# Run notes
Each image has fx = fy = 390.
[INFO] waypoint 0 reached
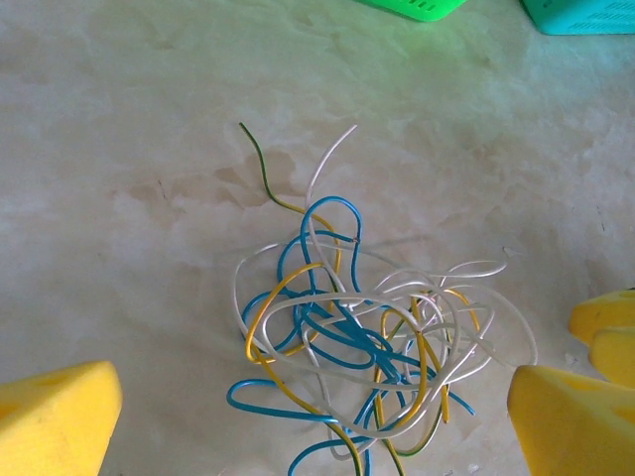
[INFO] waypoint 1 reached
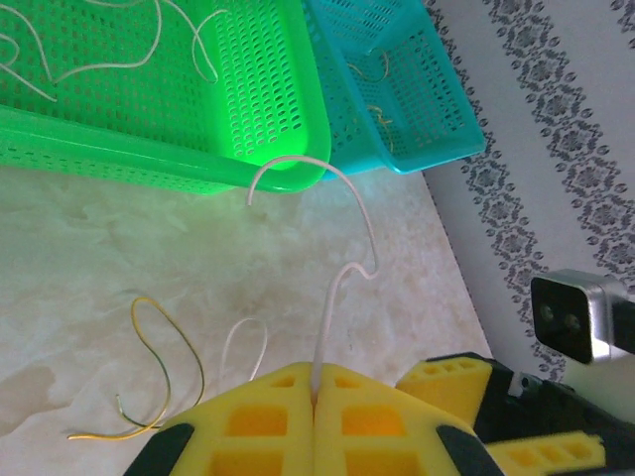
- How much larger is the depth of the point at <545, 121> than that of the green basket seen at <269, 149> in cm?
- 28.7 centimetres.
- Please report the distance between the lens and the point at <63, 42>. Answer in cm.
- 26.7 centimetres.
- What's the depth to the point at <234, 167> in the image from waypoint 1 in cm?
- 21.8 centimetres.
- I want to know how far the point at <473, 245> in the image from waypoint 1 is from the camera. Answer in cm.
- 69.0 centimetres.
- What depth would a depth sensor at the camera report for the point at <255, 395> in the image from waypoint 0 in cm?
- 15.1 centimetres.
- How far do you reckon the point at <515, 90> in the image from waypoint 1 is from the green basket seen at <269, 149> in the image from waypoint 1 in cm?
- 50.3 centimetres.
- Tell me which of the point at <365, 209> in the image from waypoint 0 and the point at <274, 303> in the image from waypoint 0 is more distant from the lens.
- The point at <365, 209> in the image from waypoint 0.
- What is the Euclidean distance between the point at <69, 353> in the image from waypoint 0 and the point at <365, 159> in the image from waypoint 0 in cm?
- 16.0 centimetres.
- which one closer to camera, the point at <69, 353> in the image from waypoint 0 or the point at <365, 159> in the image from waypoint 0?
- The point at <69, 353> in the image from waypoint 0.
